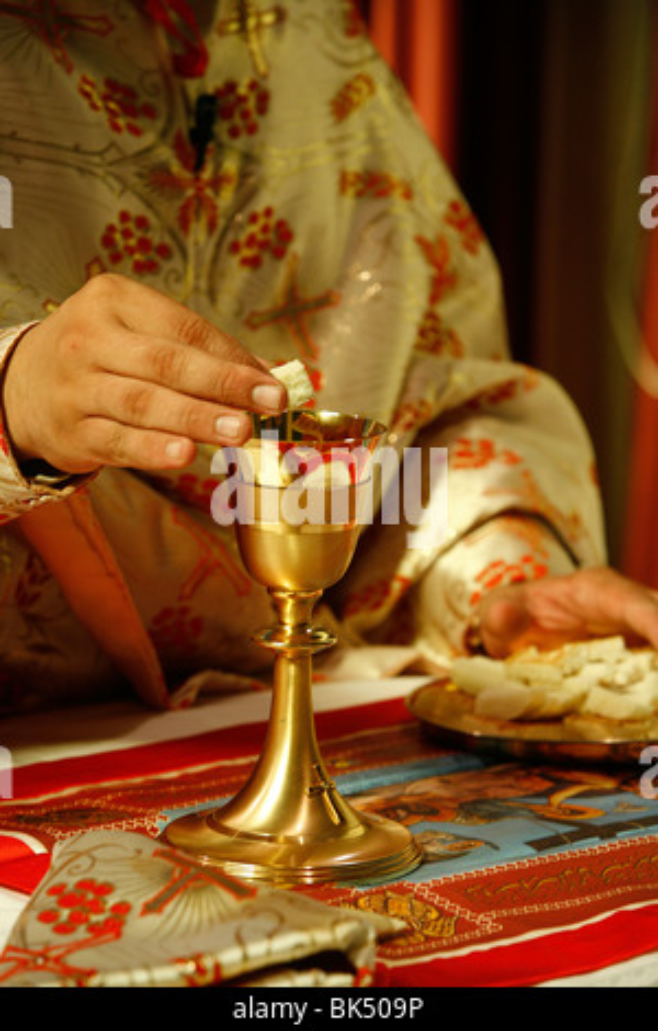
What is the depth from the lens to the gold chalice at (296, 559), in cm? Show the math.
Edges: (263, 418), (305, 885)
Physical size parallel to the image plane ~ 22.9 cm
Apparent size = sqrt((305 - 263)**2 + (885 - 418)**2) = 469 px
Focal length ~ 3010 px
Distance = focal length * physical size / apparent size = 3010 * 22.9 / 469 = 147.0 cm
